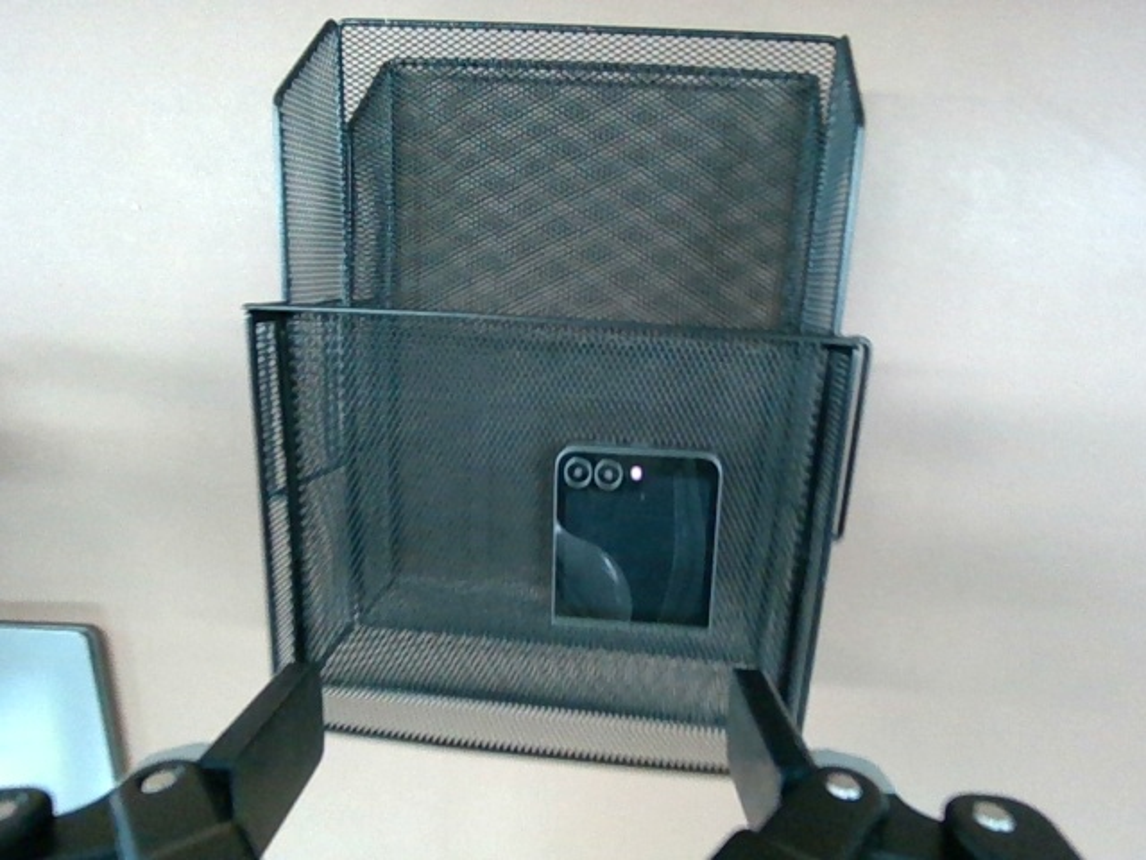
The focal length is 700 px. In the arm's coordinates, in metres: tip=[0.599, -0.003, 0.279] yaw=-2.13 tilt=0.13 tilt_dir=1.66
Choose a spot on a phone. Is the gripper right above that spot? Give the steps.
Phone: pixel (634, 509)
Where the gripper would land: (582, 507)
Offset right in the image ≈ 0.023 m
Offset up in the image ≈ -0.001 m
Image right, in the arm's axes = (cos(yaw), sin(yaw)) = (cos(-2.13), sin(-2.13)) = (-0.531, -0.848)
Image up, in the arm's axes = (-sin(yaw), cos(yaw)) = (0.848, -0.531)
Move = offset right × image right + offset up × image up = 0.023 × (-0.531, -0.848) + (-0.001) × (0.848, -0.531) = (-0.013, -0.019) m
Goal = tip + move = (0.599, -0.003) + (-0.013, -0.019) = (0.586, -0.022) m
Distance to move = √((-0.013)² + (-0.019)²) = 0.023 m
Lined up (within 0.02 m)? 0.023 ≥ 0.02, so no
